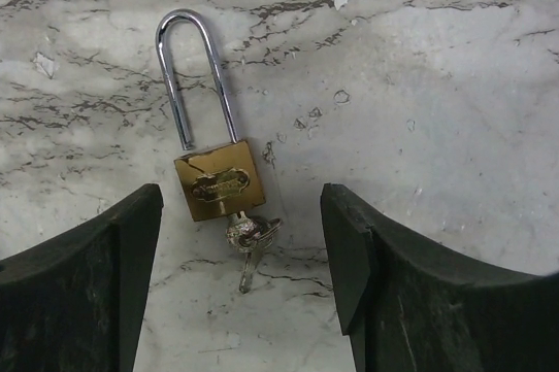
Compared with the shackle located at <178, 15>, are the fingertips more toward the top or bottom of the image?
bottom
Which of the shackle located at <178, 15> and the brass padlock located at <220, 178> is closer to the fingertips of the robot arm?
the brass padlock
